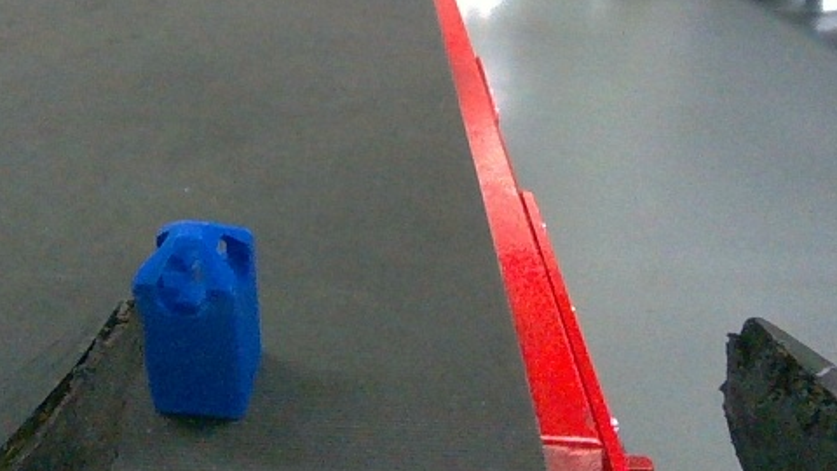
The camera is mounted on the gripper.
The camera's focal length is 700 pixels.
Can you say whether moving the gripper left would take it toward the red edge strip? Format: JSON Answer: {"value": false}
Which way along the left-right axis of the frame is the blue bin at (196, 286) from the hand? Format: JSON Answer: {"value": "left"}
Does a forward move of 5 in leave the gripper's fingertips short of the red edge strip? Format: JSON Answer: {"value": true}
